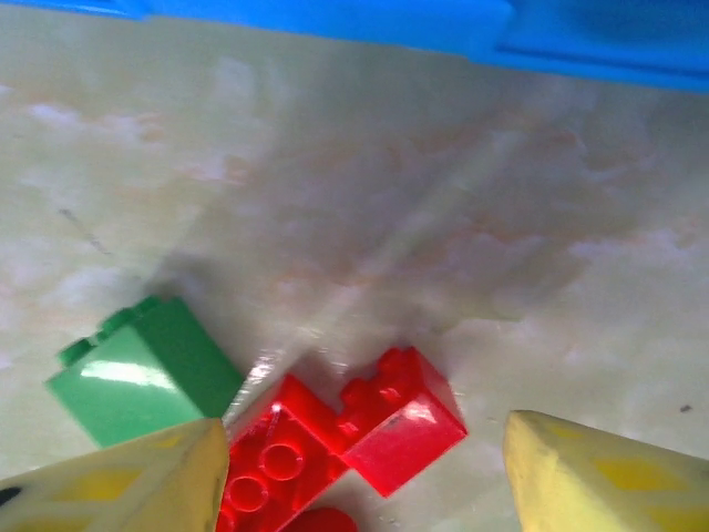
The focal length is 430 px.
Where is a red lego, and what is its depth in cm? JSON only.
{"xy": [400, 420], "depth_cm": 11.8}
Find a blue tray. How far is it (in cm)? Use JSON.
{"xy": [636, 41], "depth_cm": 9.0}
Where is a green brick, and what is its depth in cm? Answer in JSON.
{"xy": [151, 374], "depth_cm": 11.7}
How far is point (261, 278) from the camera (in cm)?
14.3
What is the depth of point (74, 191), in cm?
13.9
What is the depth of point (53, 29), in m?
0.13
